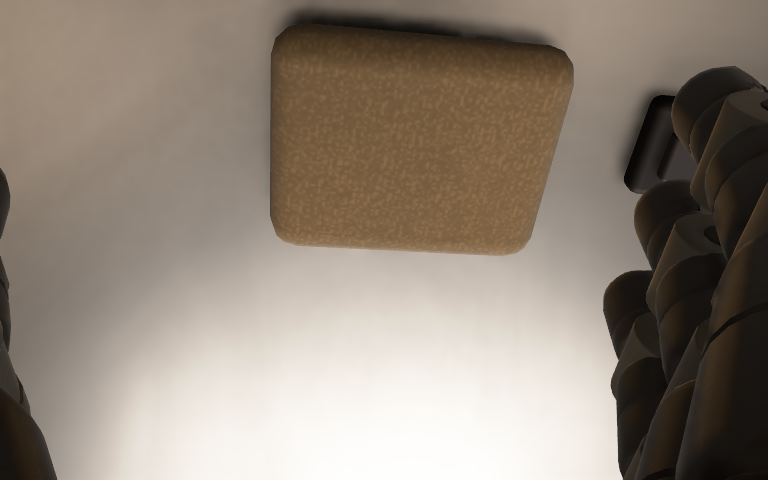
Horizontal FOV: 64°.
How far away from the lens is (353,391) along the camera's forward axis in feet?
1.569

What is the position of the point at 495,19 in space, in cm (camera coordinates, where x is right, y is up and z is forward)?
(5.9, 11.7, 32.7)

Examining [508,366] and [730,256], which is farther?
[508,366]

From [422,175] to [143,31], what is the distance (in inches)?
6.45

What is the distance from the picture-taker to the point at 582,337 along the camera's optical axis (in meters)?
0.462

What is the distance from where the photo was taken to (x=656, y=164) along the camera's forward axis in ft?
1.189

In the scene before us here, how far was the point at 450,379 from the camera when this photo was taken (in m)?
0.478

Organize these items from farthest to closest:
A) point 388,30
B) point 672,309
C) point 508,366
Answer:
1. point 508,366
2. point 388,30
3. point 672,309

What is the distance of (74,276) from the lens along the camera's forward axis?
1.317 feet

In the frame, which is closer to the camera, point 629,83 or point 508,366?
point 629,83

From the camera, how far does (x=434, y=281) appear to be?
0.423 metres

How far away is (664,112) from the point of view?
1.132 ft

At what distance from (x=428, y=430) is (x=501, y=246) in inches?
8.33

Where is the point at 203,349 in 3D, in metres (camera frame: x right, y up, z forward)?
(-0.130, -0.079, 0.444)

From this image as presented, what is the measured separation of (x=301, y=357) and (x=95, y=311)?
145 millimetres

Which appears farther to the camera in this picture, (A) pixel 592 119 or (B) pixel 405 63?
(A) pixel 592 119

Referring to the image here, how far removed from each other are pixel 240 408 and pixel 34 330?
0.514 feet

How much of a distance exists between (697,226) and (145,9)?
28.3 centimetres

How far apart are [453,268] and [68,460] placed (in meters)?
0.354

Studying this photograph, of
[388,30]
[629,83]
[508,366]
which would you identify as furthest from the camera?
[508,366]

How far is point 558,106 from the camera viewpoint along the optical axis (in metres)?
0.322

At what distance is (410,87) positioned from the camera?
30.9 centimetres

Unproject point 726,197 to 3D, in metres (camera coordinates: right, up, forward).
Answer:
(0.060, 0.007, 0.107)
